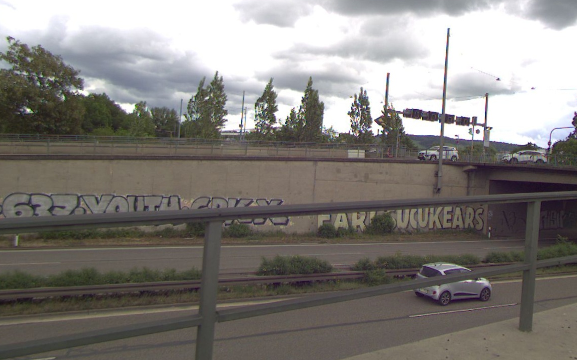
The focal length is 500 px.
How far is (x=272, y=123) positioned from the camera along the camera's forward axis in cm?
5984

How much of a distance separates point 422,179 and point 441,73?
9494 mm

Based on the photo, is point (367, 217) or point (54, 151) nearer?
point (54, 151)

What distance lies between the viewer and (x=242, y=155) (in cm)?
3609

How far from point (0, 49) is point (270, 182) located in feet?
73.4

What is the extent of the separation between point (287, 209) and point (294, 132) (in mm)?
21377

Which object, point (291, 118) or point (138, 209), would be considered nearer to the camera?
point (138, 209)

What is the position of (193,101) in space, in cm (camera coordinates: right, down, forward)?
(-969, -785, 5195)

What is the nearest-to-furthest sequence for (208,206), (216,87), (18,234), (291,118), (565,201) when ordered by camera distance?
(18,234) < (208,206) < (216,87) < (565,201) < (291,118)

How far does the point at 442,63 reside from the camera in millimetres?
43887

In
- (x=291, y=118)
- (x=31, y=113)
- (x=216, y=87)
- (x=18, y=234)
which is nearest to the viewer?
(x=18, y=234)

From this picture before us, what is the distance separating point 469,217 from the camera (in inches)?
1861

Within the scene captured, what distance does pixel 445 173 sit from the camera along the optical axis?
45488 millimetres

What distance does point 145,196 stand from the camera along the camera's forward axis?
1311 inches

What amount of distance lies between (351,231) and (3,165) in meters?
23.8

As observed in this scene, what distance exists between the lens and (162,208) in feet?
111

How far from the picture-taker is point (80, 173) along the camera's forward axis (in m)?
31.5

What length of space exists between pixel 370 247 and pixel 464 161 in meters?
17.5

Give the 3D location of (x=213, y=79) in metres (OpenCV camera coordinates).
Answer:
(-6.86, -9.00, 46.23)

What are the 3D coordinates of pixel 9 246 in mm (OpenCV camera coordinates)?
(-14137, 3239, 26754)

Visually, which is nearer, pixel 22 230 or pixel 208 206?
pixel 22 230

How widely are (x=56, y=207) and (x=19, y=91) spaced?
10.9m

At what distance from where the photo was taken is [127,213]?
32797 millimetres
